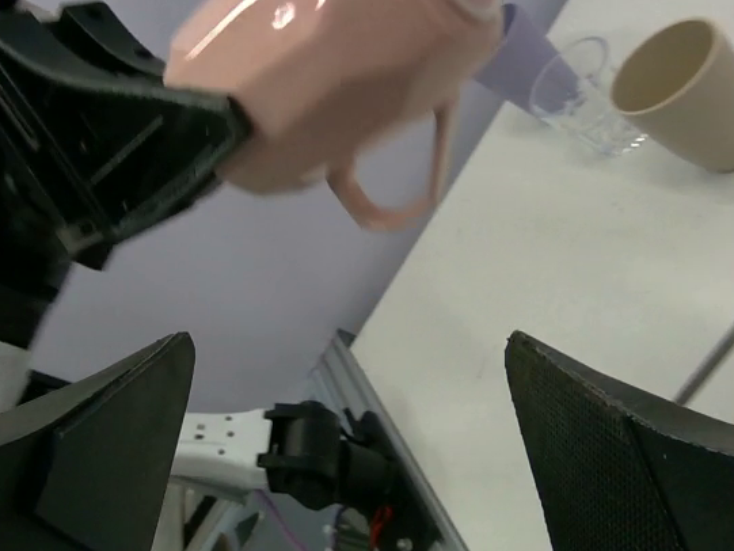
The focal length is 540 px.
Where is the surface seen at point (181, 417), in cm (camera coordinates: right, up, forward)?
(-4.9, -3.8, 14.0)

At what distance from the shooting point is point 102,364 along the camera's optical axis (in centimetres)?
73.9

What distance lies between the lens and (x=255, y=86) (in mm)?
168

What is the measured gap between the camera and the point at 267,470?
1.590 feet

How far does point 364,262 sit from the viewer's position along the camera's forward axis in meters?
0.808

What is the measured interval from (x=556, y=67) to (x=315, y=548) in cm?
61.2

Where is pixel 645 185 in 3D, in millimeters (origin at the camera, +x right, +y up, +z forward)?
(246, 80, 476)

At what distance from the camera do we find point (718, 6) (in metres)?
0.495

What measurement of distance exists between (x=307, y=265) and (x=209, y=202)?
16.5 cm

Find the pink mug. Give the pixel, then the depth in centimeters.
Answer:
[341,37], 15.3 centimeters

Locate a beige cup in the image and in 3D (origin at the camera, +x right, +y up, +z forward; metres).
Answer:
[693,91], at (0.213, 0.120, 0.348)

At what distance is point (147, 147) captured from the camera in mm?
198

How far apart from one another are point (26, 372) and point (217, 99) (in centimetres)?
28.0

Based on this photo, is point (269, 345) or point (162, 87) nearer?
point (162, 87)

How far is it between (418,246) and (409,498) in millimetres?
353

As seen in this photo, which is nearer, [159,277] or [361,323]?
[159,277]

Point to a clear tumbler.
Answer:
[574,98]

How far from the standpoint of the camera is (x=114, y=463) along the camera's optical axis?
10.4 centimetres

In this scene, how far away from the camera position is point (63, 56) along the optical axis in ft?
0.649

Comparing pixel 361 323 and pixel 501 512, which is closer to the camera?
pixel 501 512
